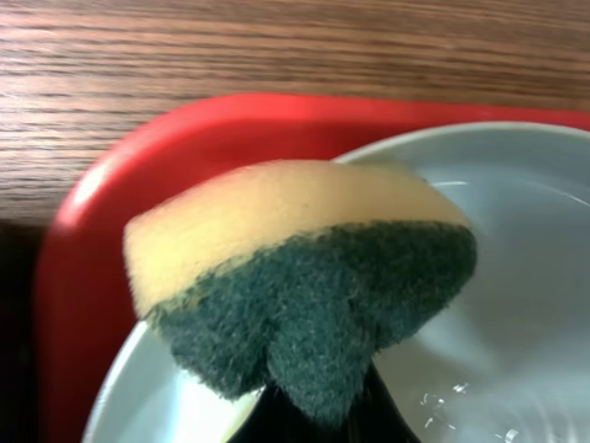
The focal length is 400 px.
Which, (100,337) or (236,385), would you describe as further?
(100,337)

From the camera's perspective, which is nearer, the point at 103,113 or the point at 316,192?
the point at 316,192

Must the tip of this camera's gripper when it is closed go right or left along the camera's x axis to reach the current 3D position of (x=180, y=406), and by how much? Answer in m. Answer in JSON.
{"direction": "left", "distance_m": 0.035}

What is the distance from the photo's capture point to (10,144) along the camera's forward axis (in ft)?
0.32

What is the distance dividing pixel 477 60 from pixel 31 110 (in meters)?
0.11

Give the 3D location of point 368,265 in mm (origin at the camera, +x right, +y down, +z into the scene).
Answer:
(12, 7, 66)

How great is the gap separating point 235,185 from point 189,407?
0.06 meters

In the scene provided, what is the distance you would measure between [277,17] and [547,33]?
0.237ft

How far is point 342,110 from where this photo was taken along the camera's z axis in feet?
0.28

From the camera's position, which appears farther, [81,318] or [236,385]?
[81,318]

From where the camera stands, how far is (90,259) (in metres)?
0.09

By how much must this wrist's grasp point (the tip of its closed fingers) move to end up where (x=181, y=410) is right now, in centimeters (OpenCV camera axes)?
(-3.5, 1.2, 0.5)

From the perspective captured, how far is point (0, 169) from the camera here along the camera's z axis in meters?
0.10

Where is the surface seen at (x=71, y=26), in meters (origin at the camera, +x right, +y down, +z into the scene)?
(-0.051, -0.045, 0.096)

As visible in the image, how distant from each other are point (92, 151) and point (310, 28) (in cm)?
6.0

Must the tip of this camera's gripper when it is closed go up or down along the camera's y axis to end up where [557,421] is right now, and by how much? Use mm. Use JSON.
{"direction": "down", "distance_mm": 23}

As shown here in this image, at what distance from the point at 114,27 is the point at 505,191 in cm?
10.0

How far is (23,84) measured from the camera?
0.10 metres

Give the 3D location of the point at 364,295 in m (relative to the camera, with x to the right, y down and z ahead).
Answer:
(0.012, 0.013, 0.067)

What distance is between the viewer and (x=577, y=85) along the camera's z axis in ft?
0.34

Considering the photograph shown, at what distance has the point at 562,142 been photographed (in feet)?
0.28

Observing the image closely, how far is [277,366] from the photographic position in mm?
66

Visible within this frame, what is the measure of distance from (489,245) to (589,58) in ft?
0.20

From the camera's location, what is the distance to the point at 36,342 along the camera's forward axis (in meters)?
0.09

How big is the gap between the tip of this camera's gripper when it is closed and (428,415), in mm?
37
